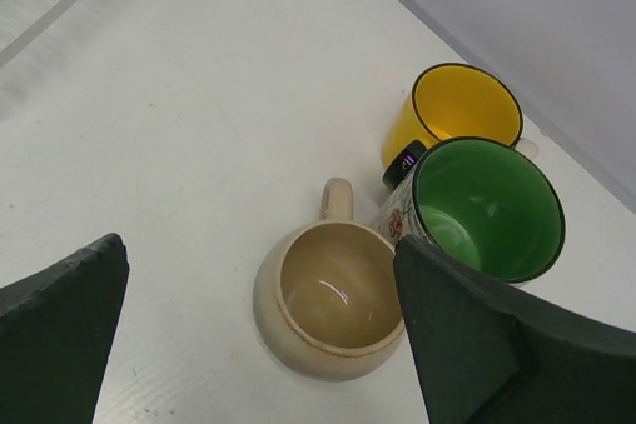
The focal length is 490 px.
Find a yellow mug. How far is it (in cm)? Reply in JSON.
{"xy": [467, 109], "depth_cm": 41.8}
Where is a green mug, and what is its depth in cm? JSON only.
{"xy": [483, 209], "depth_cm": 37.3}
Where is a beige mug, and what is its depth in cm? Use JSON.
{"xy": [327, 297], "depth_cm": 36.6}
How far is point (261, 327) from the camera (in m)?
0.308
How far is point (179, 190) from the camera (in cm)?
40.6
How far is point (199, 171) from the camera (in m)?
0.417
